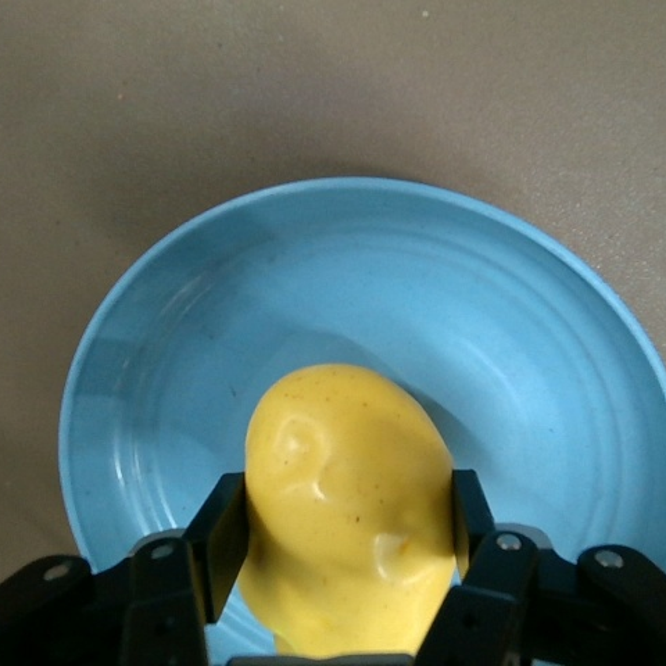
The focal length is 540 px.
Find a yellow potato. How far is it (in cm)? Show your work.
Location: (346, 572)
Edges: (249, 511), (450, 511)
Span in the image = 450 - 249 = 201 px
True span ≈ 5.4 cm
Distance = focal length * true span / span in the image = 540 * 5.4 / 201 = 14.5 cm
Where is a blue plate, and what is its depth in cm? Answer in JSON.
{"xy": [416, 283], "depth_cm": 16.5}
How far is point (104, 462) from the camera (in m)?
0.184
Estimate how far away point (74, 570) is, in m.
0.103
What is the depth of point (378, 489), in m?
0.138
